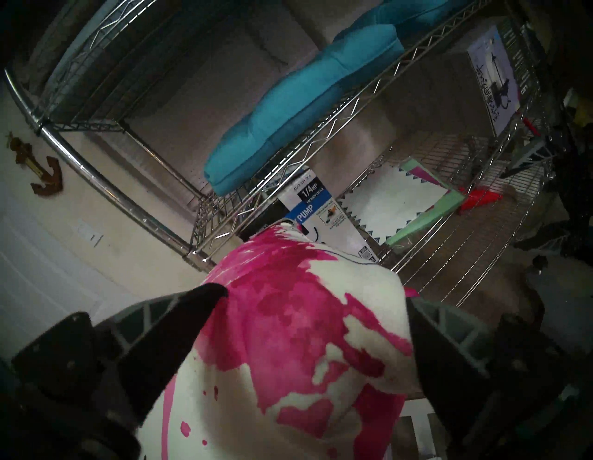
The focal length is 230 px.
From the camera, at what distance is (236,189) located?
1.655 feet

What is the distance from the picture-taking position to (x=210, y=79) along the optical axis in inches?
28.07

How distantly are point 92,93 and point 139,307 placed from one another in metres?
0.534

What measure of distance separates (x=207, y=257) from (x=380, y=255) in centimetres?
45.3

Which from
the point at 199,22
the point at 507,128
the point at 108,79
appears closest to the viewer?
the point at 108,79

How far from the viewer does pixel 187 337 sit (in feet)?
0.276

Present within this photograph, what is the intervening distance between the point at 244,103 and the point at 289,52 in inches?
10.03

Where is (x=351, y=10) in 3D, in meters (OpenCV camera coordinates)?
(0.225, -0.866, 0.744)

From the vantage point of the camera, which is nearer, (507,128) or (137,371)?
(137,371)

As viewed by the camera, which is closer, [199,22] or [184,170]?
[199,22]

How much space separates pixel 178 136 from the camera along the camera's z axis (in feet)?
2.464

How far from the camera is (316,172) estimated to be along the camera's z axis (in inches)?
37.53

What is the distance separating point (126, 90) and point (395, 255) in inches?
32.48

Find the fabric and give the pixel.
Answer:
[289,337]

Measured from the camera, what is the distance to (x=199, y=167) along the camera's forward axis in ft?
2.669

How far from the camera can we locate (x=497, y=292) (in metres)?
0.748

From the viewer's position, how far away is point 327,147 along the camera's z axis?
92.9 centimetres

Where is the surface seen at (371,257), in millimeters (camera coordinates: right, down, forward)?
(200, 74, 582)
